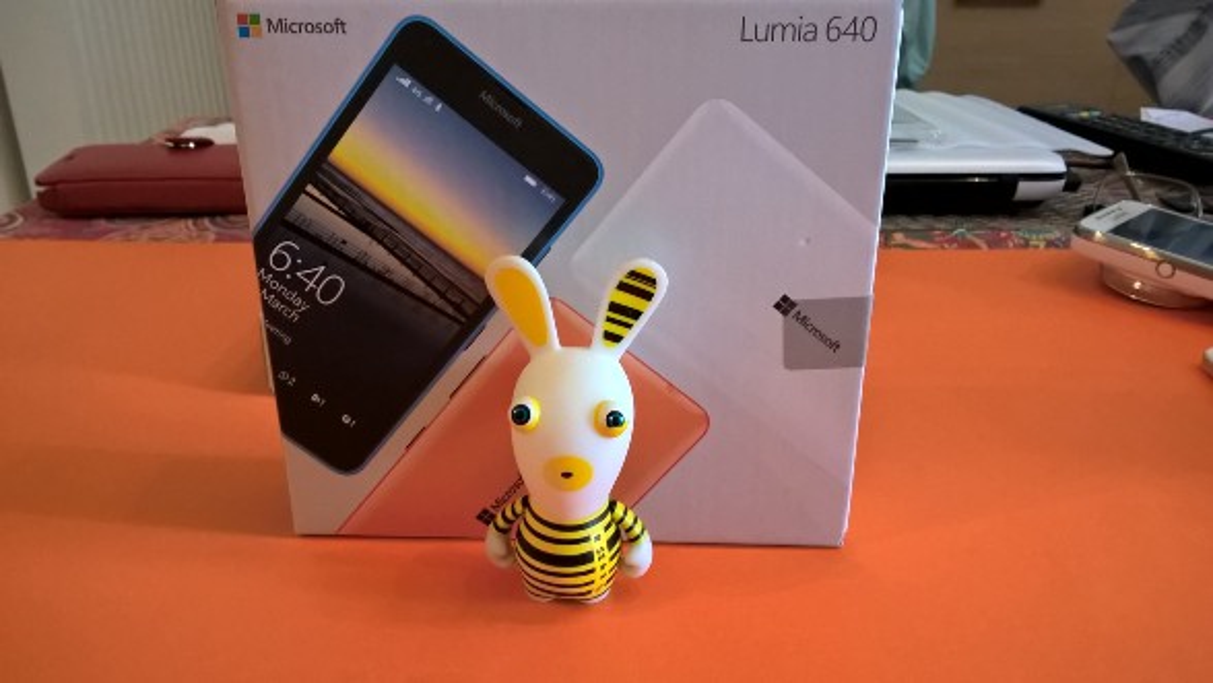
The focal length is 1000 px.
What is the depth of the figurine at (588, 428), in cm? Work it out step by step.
Edge pixels: (538, 272), (527, 591)
Actual span ≈ 8.1 cm
Span in pixels = sqrt((538 - 527)^2 + (591 - 272)^2) = 319 px
Distance from the camera = focal length * actual span / span in pixels = 1000 * 8.1 / 319 = 25.4 cm
